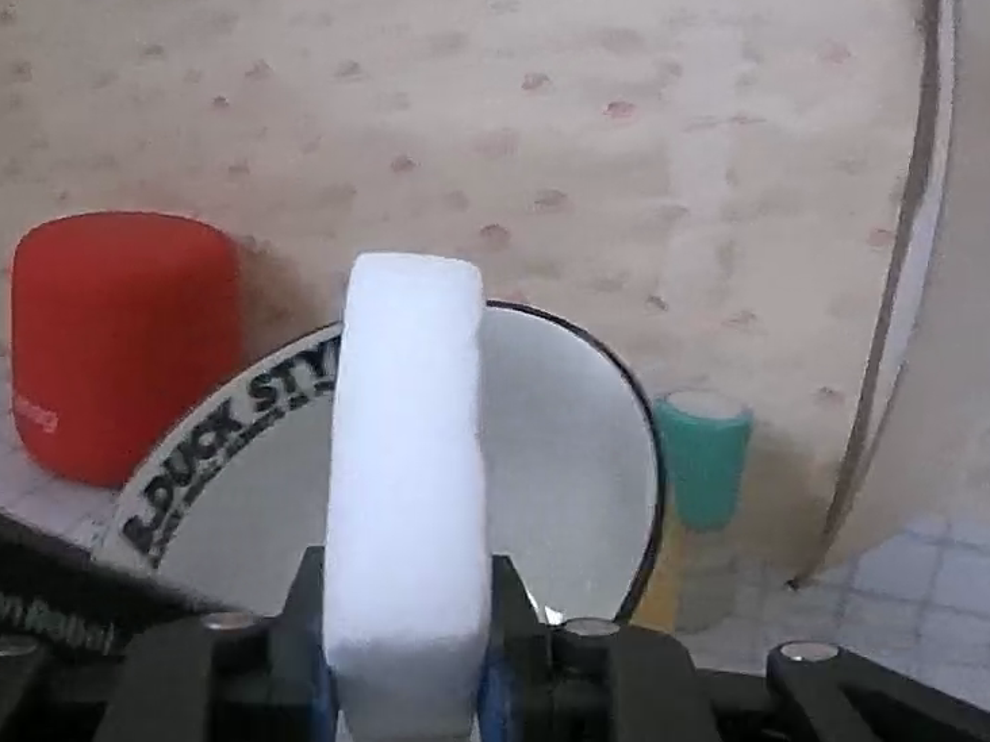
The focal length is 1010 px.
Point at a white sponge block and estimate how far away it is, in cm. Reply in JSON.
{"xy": [405, 496], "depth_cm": 10.5}
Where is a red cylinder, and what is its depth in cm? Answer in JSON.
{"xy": [126, 307], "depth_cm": 29.3}
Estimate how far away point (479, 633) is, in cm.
9.9
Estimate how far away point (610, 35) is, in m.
0.271
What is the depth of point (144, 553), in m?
0.182
